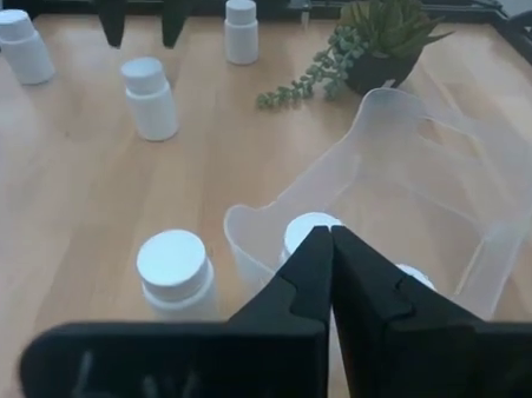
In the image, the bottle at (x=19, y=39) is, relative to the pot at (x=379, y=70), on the left.
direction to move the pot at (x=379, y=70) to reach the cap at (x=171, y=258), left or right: left
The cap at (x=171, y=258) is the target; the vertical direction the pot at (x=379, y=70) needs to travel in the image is down.
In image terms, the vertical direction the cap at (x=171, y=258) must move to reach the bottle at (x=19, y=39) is up.
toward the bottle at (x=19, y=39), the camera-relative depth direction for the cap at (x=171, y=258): farther
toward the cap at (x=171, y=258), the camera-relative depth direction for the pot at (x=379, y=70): closer
